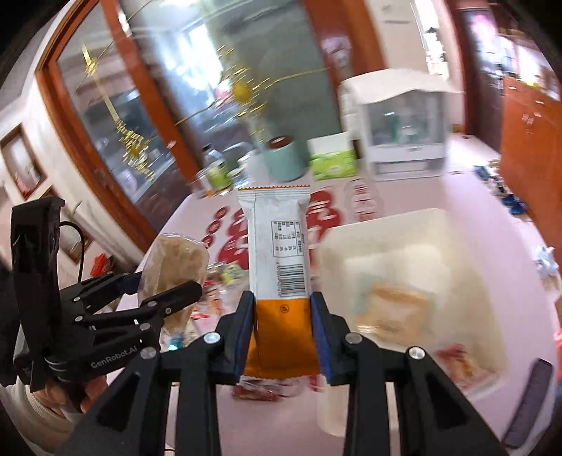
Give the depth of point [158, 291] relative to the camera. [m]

0.155 m

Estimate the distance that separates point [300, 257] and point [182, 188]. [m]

1.967 m

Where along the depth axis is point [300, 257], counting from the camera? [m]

0.120 m

